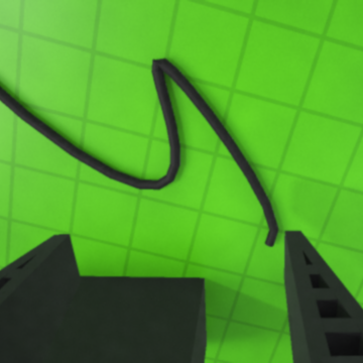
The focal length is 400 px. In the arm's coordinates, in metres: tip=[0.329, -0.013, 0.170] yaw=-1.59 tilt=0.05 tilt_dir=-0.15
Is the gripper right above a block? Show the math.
Block: at (133, 322)
Going straight down, the gripper lands at: (209, 149)
Offset right in the picture ≈ -0.037 m
Offset up in the picture ≈ -0.074 m
Picture right, in the arm's axes = (cos(yaw), sin(yaw)) = (cos(-1.59), sin(-1.59)) = (-0.019, -1.000)
Picture up, in the arm's axes = (-sin(yaw), cos(yaw)) = (1.000, -0.019)
Move = offset right × picture right + offset up × picture up = -0.037 × (-0.019, -1.000) + (-0.074) × (1.000, -0.019) = (-0.073, 0.038) m
Target = tip + move = (0.329, -0.013) + (-0.073, 0.038) = (0.256, 0.025) m
Distance to move = √((-0.073)² + 0.038²) = 0.082 m
Lined up (within 0.02 m)? 0.082 ≥ 0.02, so no
